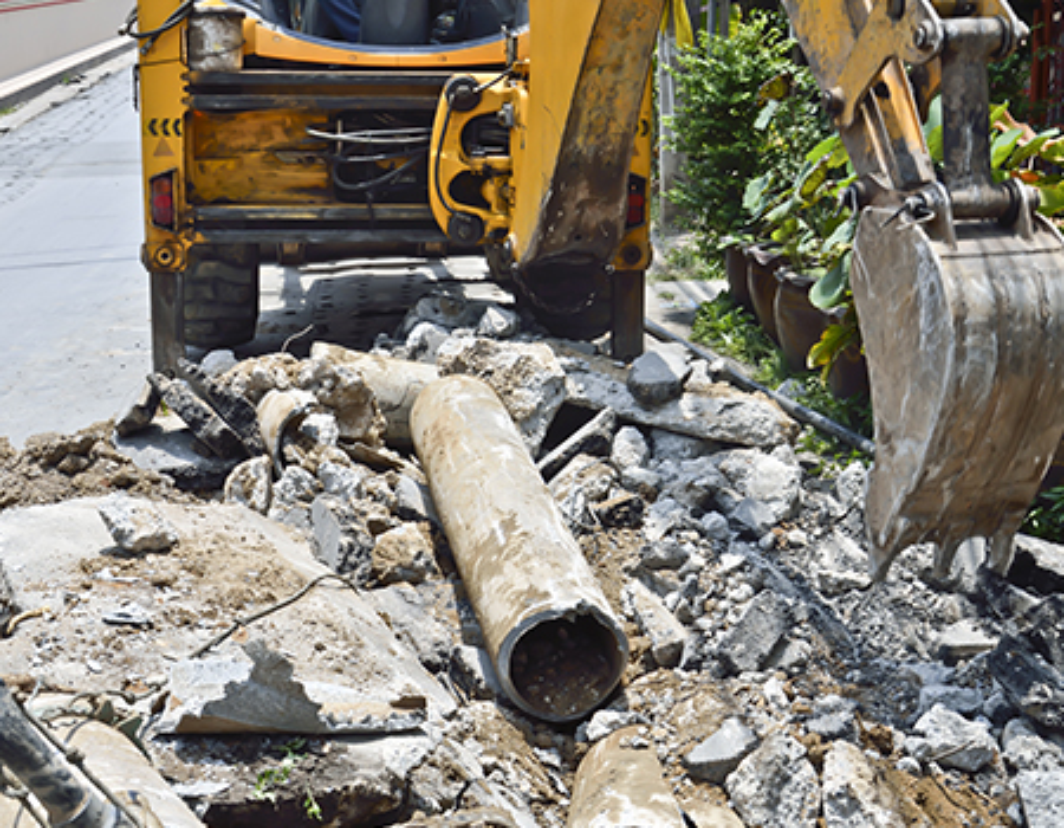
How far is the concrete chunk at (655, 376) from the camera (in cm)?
507.4
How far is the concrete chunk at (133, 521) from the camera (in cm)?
360.5
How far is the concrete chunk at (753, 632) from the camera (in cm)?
345.1
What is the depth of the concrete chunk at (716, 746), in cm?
304.5
